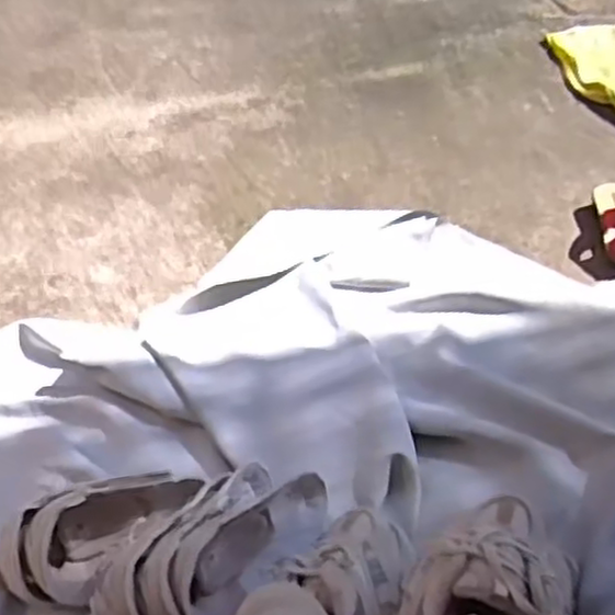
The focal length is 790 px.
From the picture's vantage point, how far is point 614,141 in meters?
1.74

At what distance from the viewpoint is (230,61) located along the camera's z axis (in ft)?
6.69

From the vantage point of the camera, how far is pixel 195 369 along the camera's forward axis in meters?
1.17

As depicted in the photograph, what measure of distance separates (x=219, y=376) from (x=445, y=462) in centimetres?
35.0

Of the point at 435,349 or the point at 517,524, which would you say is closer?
the point at 517,524

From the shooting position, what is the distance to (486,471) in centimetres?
105.8

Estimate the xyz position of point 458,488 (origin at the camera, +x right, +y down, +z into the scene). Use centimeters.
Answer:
(20.1, 24.1, 104.0)

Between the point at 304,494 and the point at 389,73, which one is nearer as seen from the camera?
the point at 304,494

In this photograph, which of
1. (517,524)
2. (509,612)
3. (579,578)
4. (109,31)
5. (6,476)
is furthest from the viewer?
(109,31)

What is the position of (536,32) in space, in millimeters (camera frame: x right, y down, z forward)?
(585, -698, 2116)

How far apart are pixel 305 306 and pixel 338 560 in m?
0.55

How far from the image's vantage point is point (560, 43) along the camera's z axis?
2098 millimetres

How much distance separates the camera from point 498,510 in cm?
77.2

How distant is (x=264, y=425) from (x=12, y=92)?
50.95 inches

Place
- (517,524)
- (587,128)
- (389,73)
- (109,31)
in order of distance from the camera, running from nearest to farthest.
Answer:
(517,524) → (587,128) → (389,73) → (109,31)

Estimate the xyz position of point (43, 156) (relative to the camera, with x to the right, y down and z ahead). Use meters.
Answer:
(-0.582, -0.329, 1.755)

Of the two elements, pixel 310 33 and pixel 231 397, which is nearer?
pixel 231 397

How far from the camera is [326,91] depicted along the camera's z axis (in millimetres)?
1913

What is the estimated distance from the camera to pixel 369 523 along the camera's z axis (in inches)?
37.12

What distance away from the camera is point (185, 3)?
2303 mm

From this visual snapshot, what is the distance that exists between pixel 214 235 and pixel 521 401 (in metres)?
0.67

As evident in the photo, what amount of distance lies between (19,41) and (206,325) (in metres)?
1.34

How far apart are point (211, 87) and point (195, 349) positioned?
96.0 cm
